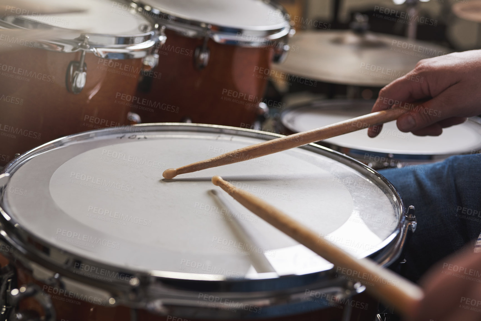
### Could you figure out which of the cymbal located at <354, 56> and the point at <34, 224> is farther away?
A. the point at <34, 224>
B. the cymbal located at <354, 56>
B. the cymbal located at <354, 56>

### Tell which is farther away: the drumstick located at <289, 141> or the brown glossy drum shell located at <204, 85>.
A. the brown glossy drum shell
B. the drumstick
A. the brown glossy drum shell

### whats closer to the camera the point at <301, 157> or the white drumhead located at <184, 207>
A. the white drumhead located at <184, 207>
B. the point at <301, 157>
A. the white drumhead located at <184, 207>

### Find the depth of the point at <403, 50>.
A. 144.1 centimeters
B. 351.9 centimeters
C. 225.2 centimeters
A. 144.1 centimeters

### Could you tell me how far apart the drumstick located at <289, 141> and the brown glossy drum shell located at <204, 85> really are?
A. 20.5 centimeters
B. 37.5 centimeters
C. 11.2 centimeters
B. 37.5 centimeters

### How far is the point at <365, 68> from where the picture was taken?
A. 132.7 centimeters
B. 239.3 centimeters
A. 132.7 centimeters

